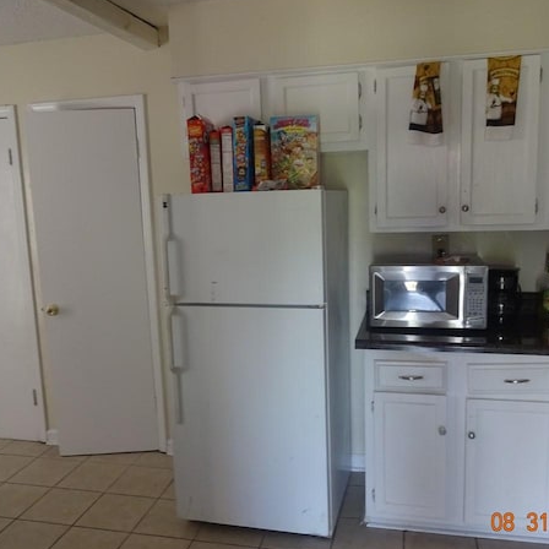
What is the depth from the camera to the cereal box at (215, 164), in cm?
243.8
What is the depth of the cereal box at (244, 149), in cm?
239.6
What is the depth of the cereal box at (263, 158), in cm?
239.5
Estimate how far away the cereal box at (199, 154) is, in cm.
242.0
